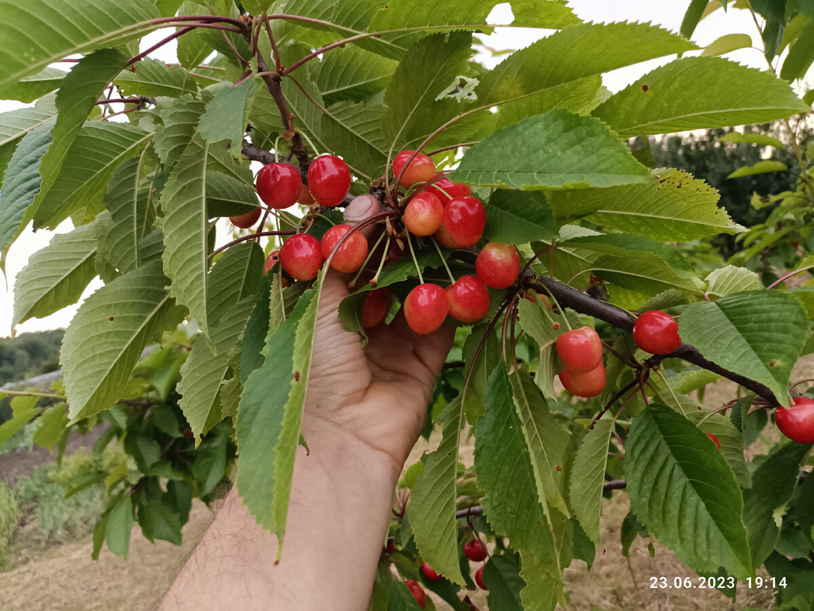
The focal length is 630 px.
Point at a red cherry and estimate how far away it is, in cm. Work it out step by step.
Pixel: (329, 180)
Edge pixels: (326, 154), (331, 205)
Span in pixels = √((331 - 326)² + (205 - 154)²) = 51 px
Real span ≈ 2.1 cm
Distance = focal length × real span / span in pixels = 630 × 2.1 / 51 = 25.9 cm
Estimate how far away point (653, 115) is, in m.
0.228
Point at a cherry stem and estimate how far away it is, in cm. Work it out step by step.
Pixel: (249, 239)
Edge pixels: (209, 253), (294, 231)
Span in pixels = √((294 - 209)² + (253 - 231)²) = 88 px
Real span ≈ 4.1 cm
Distance = focal length × real span / span in pixels = 630 × 4.1 / 88 = 29.4 cm
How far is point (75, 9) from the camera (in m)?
0.206
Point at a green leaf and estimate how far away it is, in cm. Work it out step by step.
Pixel: (268, 418)
Edge pixels: (259, 523), (305, 293)
Span in pixels = √((305 - 259)² + (523 - 293)²) = 235 px
Real span ≈ 7.4 cm
Distance = focal length × real span / span in pixels = 630 × 7.4 / 235 = 19.8 cm
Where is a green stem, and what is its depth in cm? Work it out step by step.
Pixel: (414, 257)
Edge pixels: (405, 229), (422, 283)
Span in pixels = √((422 - 405)² + (283 - 229)²) = 57 px
Real span ≈ 2.2 cm
Distance = focal length × real span / span in pixels = 630 × 2.2 / 57 = 24.3 cm
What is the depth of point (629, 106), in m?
0.229
